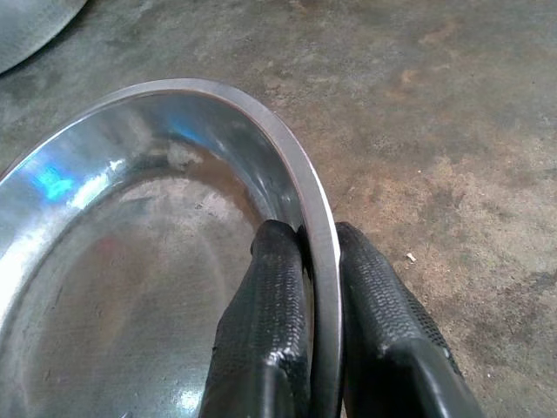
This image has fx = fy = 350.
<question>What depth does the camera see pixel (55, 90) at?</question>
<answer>26.0 cm.</answer>
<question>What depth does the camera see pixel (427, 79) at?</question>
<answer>17.1 cm.</answer>
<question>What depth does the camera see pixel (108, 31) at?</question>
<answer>28.5 cm.</answer>
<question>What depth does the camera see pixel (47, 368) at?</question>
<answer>13.7 cm.</answer>
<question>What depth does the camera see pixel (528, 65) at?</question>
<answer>15.9 cm.</answer>
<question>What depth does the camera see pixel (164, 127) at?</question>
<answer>15.1 cm.</answer>
